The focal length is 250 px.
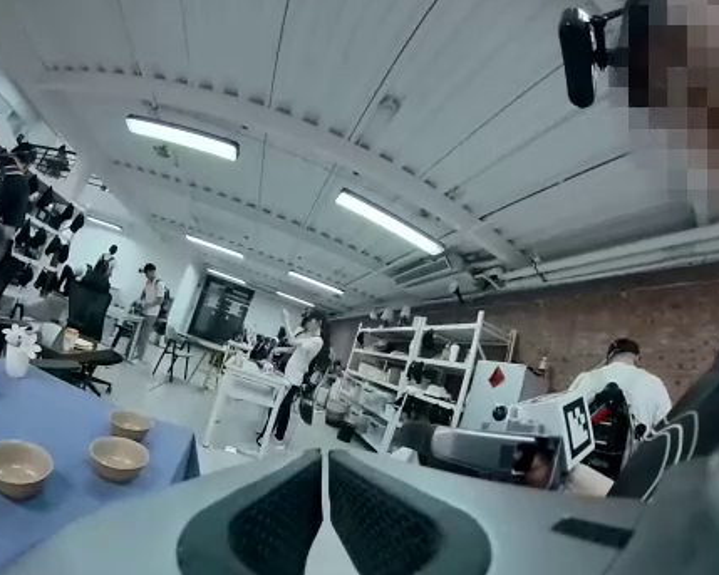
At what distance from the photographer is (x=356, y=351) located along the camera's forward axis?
175.27 inches

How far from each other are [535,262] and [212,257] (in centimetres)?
494.9

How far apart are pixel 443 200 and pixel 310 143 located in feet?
4.366

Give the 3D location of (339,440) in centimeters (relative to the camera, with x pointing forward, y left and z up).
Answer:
(323.7, 24.3, -219.8)

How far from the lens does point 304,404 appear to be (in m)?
2.317

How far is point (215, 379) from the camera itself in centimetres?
375.5

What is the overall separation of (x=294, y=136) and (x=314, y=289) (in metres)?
3.262

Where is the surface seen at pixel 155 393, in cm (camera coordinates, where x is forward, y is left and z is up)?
(225.4, 243.2, -121.8)

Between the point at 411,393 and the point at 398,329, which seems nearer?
the point at 411,393

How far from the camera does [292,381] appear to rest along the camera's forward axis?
2.278 meters

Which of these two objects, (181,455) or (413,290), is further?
(413,290)

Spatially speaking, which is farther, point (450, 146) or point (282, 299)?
point (282, 299)

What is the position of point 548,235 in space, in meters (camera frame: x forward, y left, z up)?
(2.399, -1.969, 0.581)

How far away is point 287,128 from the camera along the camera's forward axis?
6.454 feet

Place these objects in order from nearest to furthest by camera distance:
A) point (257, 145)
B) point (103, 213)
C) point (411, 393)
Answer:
point (257, 145) → point (411, 393) → point (103, 213)

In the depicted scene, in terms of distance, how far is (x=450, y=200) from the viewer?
97.32 inches

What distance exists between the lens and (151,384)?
95.77 inches

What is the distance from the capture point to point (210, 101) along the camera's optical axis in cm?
173.7

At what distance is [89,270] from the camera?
5.557ft

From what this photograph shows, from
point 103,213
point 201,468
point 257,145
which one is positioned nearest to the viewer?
point 201,468

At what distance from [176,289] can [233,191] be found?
2.158 m

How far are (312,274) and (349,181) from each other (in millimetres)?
2543

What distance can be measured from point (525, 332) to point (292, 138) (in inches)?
119.56
